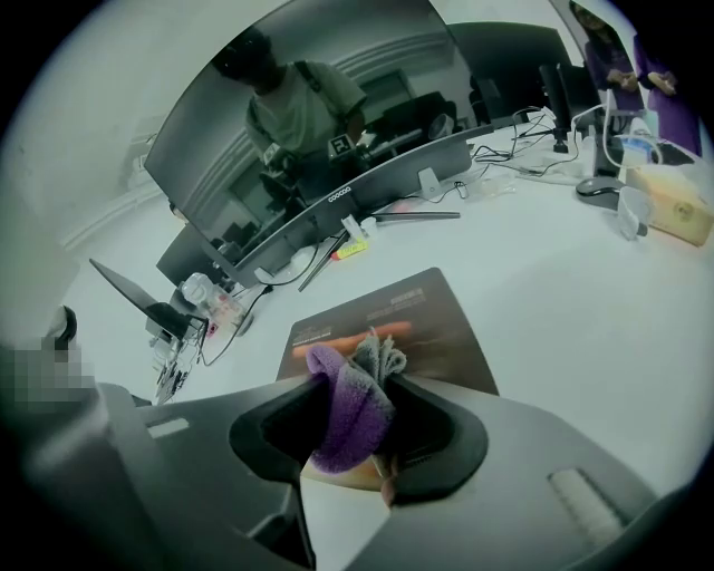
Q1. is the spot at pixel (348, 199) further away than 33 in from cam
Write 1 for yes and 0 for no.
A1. 0

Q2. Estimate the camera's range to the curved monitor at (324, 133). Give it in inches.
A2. Roughly 8.0 in.

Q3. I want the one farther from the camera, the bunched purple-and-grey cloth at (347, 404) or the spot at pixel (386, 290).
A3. The spot at pixel (386, 290) is further away.

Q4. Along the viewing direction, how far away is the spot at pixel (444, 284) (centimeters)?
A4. It's about 17.0 cm away.

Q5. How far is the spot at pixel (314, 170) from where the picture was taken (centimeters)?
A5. I'd estimate 24.2 cm.

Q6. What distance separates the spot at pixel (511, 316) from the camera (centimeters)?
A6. It's roughly 11.2 cm from the lens.

